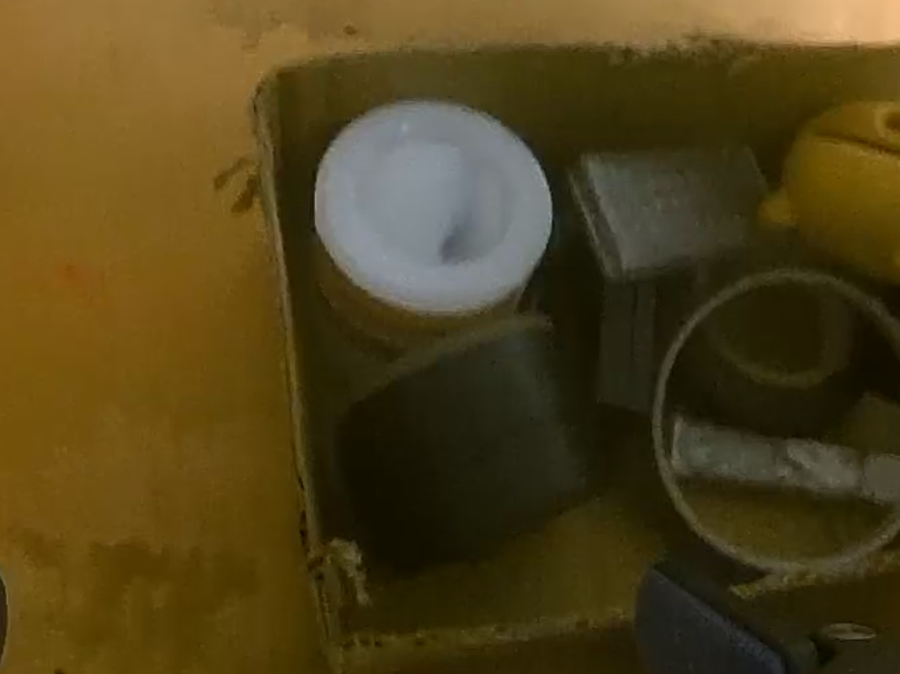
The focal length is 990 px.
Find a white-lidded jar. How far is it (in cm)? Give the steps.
Location: (430, 221)
Endpoints: (315, 179), (550, 237)
Apparent span = √((550 − 315)² + (237 − 179)²) = 242 px
Physical span ≈ 5.4 cm
Distance = focal length × physical span ÷ apparent span = 990 × 5.4 ÷ 242 = 22.1 cm
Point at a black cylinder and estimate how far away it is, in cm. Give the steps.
Location: (464, 467)
Endpoints: (348, 499), (579, 396)
Apparent span = √((579 − 348)² + (499 − 396)²) = 253 px
Physical span ≈ 5.6 cm
Distance = focal length × physical span ÷ apparent span = 990 × 5.6 ÷ 253 = 21.9 cm
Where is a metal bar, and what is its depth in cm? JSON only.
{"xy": [807, 467], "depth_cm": 24.6}
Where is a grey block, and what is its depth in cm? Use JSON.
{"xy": [664, 206], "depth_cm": 24.1}
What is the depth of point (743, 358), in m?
0.250
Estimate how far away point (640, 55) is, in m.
0.225
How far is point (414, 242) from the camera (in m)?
0.214
